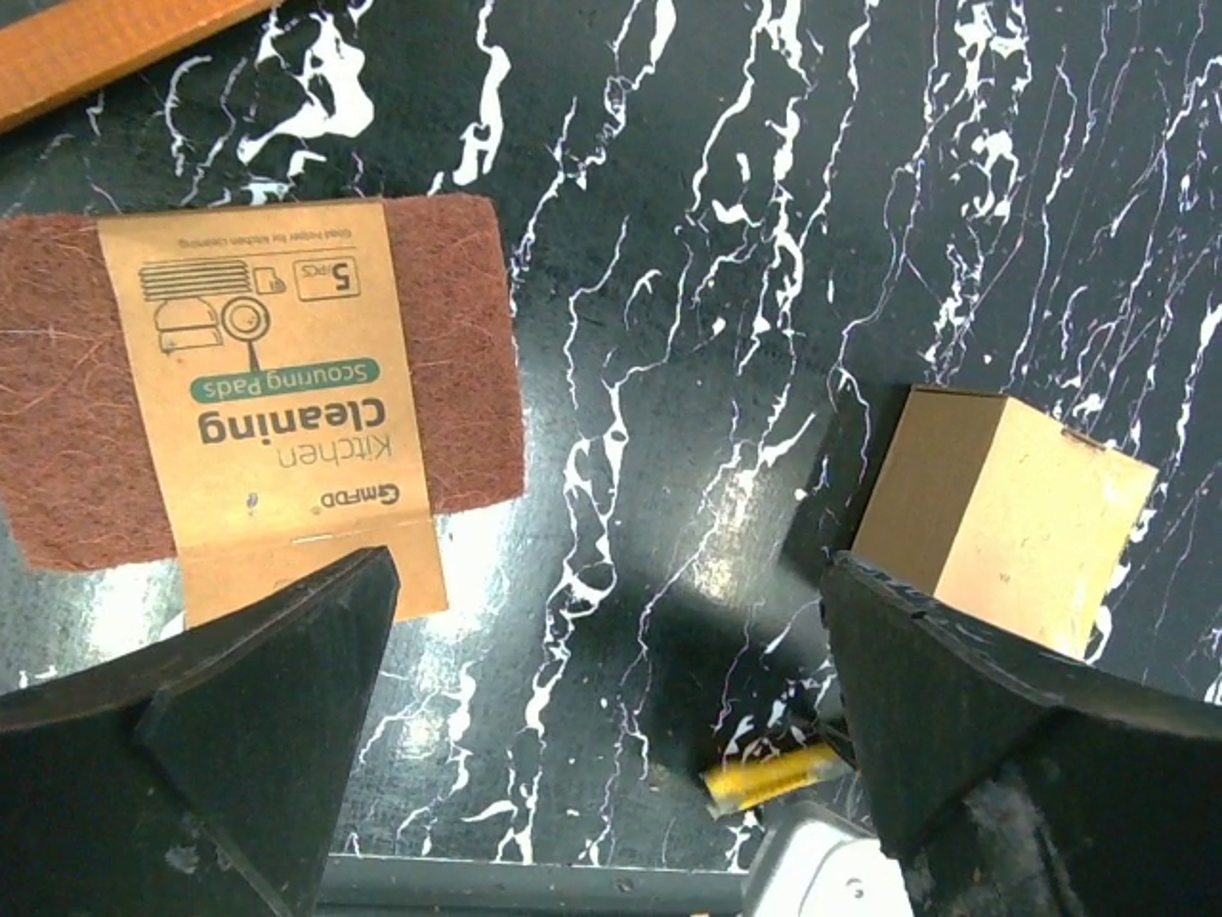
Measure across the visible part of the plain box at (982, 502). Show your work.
Physical span ≈ 11.5 cm
Edges: (885, 463), (1117, 558)
Span in pixels = √((1117 - 885)² + (558 - 463)²) = 251 px
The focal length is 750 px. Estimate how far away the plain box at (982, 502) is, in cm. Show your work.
Depth = focal length · physical span / span in pixels = 750 · 11.5 / 251 = 34.4 cm
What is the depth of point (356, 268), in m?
0.22
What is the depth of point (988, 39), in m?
0.35
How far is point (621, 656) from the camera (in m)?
0.34
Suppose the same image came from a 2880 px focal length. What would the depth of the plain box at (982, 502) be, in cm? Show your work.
Depth = focal length · physical span / span in pixels = 2880 · 11.5 / 251 = 132.0 cm
